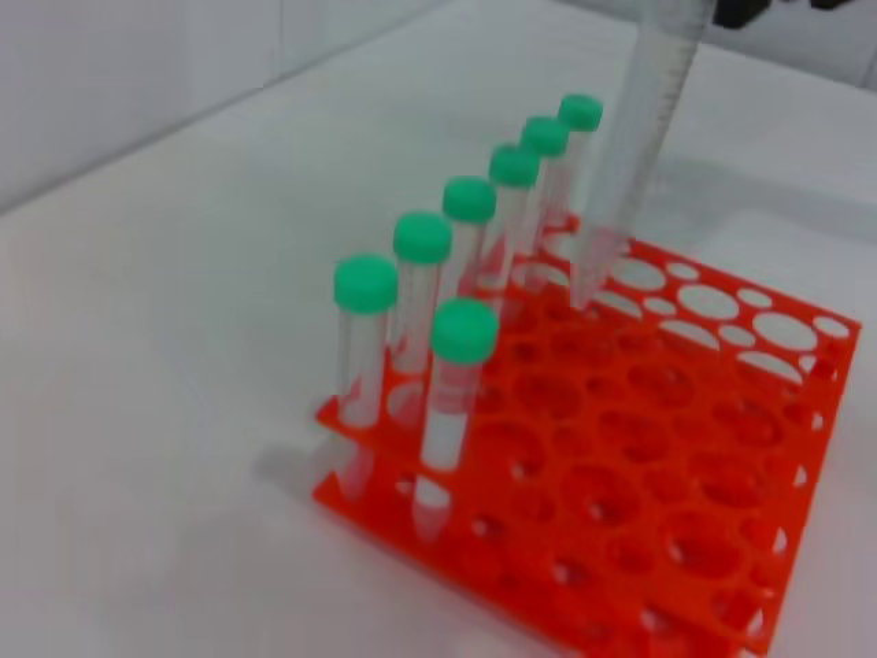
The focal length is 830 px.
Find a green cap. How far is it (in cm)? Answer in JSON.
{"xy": [467, 325], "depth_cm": 25.2}
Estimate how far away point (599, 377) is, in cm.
35.2
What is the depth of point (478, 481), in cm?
28.7
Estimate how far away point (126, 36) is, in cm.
48.6
